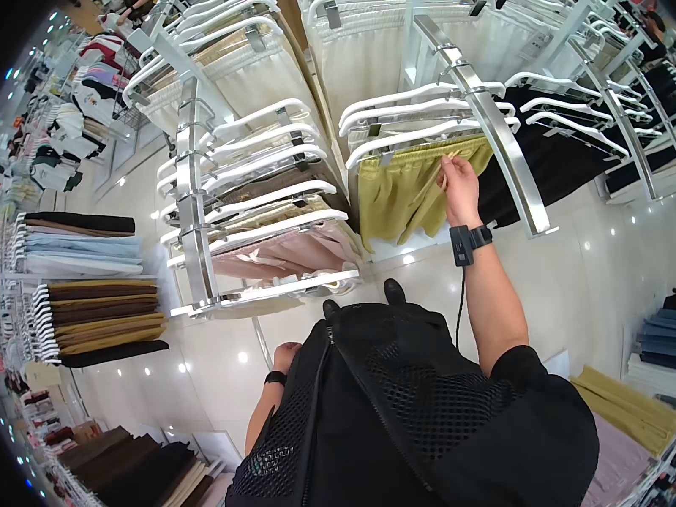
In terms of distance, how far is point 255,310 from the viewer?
67.9 centimetres

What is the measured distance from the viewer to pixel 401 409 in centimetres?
21.0

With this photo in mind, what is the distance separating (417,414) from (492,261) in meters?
0.309

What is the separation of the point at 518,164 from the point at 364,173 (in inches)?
10.63

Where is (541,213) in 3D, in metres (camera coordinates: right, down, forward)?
(0.233, -0.048, 0.229)

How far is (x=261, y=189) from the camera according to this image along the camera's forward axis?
0.498m

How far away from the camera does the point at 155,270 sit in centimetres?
150.6

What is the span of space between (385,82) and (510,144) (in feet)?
1.296

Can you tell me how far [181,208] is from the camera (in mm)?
293

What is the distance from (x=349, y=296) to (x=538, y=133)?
4.229 feet

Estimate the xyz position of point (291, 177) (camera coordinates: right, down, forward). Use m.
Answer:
(-0.091, -0.146, 0.485)

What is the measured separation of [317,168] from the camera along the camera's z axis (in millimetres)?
476

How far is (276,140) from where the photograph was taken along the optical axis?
1.713 feet

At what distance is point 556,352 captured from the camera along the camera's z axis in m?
1.206

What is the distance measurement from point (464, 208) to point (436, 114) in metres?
0.217

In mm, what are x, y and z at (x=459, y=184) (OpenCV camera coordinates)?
(221, -129, 428)

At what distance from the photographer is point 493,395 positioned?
19.3cm
